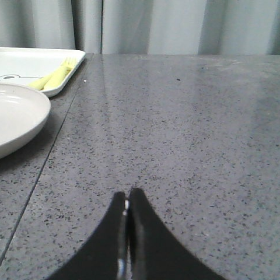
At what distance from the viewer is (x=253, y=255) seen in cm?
19.6

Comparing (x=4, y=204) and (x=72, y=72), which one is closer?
(x=4, y=204)

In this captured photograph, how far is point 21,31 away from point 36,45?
46mm

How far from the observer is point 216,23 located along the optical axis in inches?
26.95

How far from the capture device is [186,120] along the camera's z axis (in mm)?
371

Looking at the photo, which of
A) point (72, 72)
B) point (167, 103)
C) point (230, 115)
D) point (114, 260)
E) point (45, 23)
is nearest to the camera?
point (114, 260)

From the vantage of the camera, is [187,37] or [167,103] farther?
[187,37]

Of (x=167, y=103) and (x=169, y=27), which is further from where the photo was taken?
(x=169, y=27)

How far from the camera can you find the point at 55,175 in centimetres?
26.0

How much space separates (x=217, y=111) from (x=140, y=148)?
0.150 m

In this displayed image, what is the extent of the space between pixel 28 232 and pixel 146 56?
53.8 cm

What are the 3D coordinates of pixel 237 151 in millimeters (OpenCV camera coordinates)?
(102, 12, 308)

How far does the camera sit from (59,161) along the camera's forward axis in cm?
27.9

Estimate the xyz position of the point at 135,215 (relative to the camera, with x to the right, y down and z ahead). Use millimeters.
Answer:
(-2, 24, 91)

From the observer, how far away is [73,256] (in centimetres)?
7.1

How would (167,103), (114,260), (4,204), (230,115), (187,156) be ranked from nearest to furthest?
(114,260)
(4,204)
(187,156)
(230,115)
(167,103)

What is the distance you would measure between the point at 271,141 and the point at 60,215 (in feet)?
0.791

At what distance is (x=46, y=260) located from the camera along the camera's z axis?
184 millimetres

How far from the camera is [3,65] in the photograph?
545mm

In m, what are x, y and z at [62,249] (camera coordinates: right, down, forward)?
(-0.052, 0.073, 0.192)

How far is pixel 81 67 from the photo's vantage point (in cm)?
56.6

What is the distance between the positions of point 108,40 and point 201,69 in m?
0.237

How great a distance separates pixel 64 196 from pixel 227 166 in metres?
0.155
